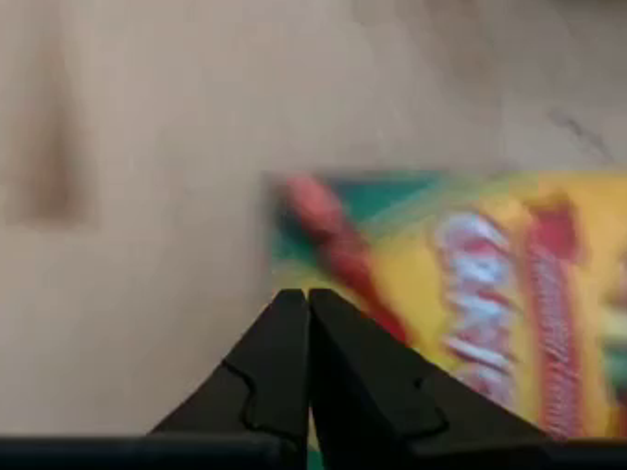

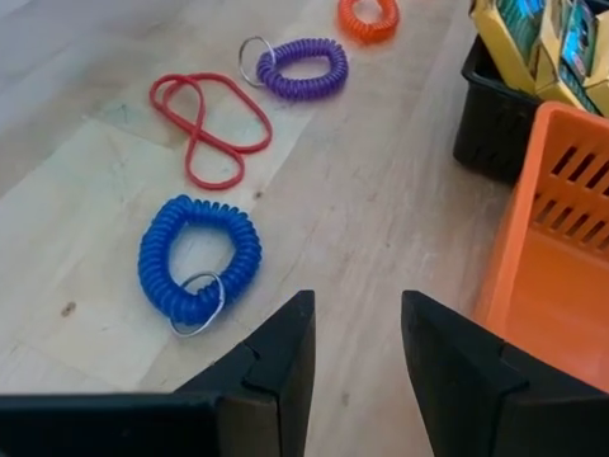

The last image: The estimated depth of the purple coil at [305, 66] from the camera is 23.7 centimeters.
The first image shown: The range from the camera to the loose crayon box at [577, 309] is 13.2 centimeters.
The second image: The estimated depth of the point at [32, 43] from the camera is 22.7 centimeters.
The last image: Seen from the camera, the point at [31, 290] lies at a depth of 15.0 centimeters.
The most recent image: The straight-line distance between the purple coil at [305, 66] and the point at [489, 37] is 10.7 centimeters.
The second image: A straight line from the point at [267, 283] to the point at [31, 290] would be 8.4 centimeters long.
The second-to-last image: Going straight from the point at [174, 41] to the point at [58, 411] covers 9.3 centimeters.
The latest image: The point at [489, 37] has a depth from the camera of 16.1 centimeters.
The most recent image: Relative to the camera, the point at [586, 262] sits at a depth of 17.5 centimeters.
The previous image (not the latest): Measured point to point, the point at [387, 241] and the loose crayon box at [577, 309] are 4.1 centimeters apart.
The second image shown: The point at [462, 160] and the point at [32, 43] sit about 23.6 centimeters from each other.
